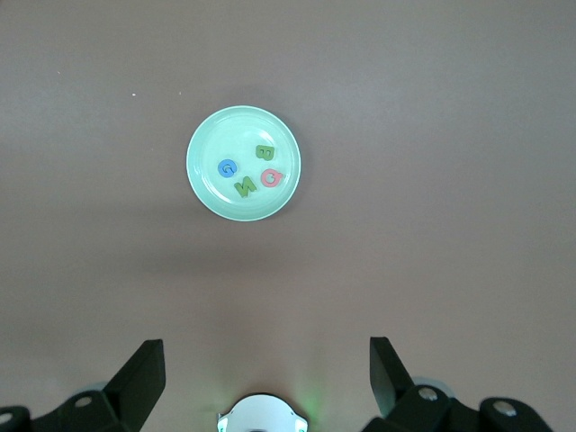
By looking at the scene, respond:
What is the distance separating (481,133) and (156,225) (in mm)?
609

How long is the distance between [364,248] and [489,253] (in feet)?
0.771

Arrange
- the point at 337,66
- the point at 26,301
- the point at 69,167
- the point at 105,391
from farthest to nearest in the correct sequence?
the point at 26,301, the point at 69,167, the point at 337,66, the point at 105,391

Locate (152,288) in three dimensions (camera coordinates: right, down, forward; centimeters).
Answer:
(-26.9, 13.9, 67.8)

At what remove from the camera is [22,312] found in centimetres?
69.6

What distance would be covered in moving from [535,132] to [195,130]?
1.930 ft

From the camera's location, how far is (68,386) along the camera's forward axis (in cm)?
72.8

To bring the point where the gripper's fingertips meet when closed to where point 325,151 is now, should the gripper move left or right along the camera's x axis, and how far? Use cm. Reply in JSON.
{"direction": "right", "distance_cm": 7.3}

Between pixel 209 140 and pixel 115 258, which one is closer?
pixel 209 140

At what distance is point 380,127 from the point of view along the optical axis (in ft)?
1.989

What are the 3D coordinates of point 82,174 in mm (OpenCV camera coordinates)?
(-382, -80, 635)

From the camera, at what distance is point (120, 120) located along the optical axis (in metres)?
0.614

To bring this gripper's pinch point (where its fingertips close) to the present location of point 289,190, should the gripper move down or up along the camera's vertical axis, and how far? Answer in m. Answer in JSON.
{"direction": "up", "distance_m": 0.107}

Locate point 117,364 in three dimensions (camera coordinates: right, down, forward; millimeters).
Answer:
(-357, 304, 714)

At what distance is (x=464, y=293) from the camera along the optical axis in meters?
0.666

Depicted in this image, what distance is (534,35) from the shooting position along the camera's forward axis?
0.570m

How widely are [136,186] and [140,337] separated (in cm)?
30.6

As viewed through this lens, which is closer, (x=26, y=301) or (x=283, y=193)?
(x=283, y=193)

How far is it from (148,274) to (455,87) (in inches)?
25.73

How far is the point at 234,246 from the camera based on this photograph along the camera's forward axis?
0.657 metres

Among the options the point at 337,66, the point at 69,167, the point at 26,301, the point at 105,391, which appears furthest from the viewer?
the point at 26,301

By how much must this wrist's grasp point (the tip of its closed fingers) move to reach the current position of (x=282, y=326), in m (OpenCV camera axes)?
(-0.005, 0.155, 0.524)

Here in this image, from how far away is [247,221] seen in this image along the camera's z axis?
646mm

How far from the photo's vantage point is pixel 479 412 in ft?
0.328

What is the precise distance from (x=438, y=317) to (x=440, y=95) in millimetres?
414

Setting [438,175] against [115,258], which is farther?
[115,258]

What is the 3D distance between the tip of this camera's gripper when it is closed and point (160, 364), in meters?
0.047
